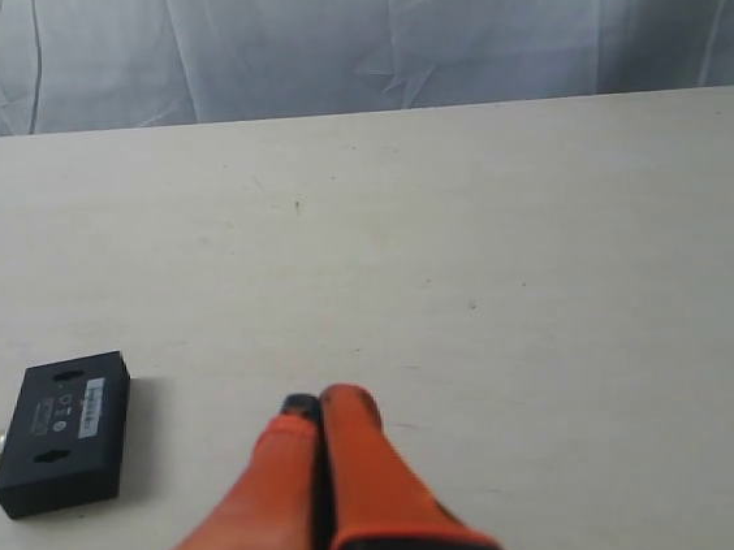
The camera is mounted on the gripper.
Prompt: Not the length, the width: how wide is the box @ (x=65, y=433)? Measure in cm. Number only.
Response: 5.9

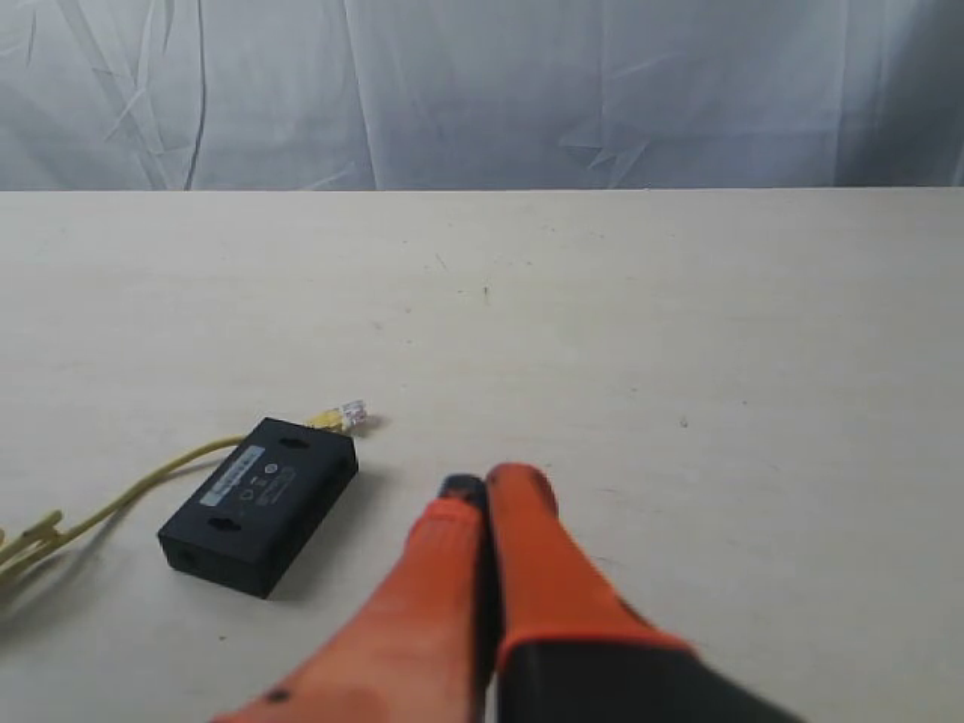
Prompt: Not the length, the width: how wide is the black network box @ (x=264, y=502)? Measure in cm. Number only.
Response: 5.9

